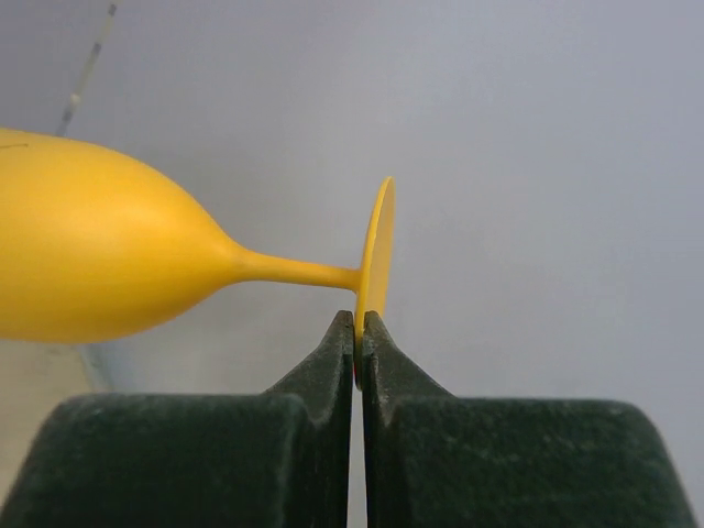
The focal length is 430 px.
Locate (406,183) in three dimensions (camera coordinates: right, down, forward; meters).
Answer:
(0.031, -0.057, 0.284)

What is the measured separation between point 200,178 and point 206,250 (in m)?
0.274

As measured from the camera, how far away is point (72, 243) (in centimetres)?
13.4

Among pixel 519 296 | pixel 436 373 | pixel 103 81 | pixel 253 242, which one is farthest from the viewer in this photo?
pixel 103 81

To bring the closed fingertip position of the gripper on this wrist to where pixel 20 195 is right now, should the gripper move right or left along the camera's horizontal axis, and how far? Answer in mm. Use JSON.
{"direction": "left", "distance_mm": 104}

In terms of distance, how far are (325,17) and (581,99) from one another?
179 millimetres

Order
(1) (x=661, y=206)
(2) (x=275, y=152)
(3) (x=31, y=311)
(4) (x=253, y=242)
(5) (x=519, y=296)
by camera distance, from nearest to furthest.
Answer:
(3) (x=31, y=311) → (1) (x=661, y=206) → (5) (x=519, y=296) → (2) (x=275, y=152) → (4) (x=253, y=242)

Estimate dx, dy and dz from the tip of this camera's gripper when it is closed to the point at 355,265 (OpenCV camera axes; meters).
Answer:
(-0.001, -0.019, 0.172)

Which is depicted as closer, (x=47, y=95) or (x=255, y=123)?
(x=255, y=123)

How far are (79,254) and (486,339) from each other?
0.223 metres

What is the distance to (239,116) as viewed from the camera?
0.357m

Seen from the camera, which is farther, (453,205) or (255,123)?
(255,123)

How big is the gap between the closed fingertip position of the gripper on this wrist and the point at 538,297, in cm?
14.6

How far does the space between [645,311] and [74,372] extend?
1.886 ft

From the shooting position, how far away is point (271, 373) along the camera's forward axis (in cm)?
39.1

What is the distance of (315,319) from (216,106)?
0.203 meters

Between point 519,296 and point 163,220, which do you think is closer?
point 163,220

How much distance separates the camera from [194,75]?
1.245 ft

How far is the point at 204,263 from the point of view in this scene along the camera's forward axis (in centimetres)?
15.3

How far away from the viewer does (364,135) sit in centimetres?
29.5

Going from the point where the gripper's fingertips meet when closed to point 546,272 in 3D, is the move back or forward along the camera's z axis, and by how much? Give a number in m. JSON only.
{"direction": "forward", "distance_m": 0.096}

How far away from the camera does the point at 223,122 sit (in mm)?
369

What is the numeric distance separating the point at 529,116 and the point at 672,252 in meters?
0.101

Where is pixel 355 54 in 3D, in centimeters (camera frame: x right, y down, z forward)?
(-0.2, -14.4, 28.8)

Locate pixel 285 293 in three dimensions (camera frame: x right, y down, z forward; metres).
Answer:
(-0.062, 0.020, 0.364)

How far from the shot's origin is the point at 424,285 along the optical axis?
290mm

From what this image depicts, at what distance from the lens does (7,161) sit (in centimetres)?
13.8
